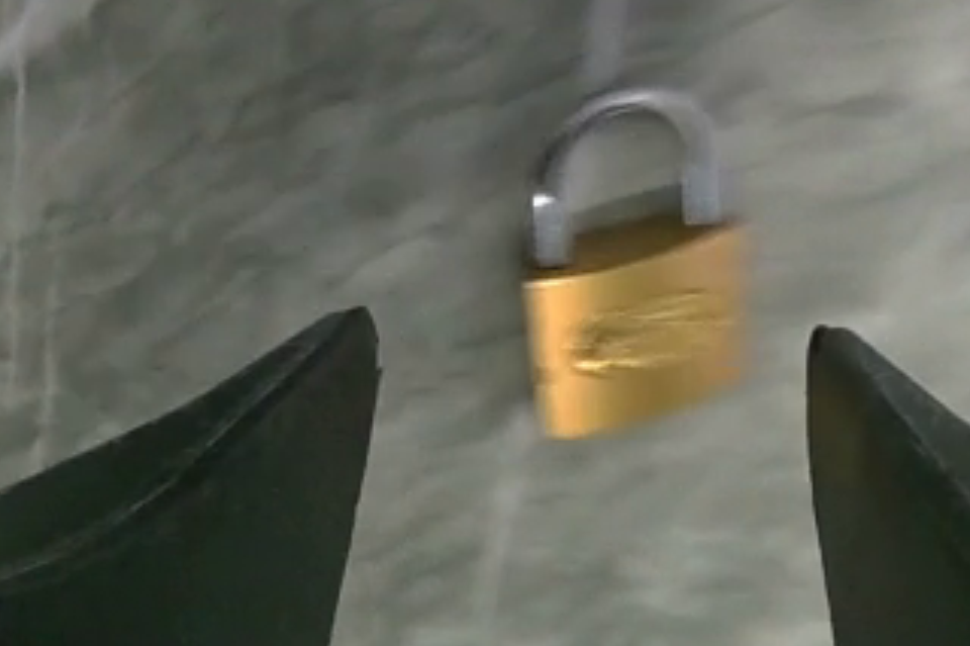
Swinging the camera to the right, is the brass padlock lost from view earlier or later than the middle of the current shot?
Later

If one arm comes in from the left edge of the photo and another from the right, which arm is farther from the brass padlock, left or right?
Left

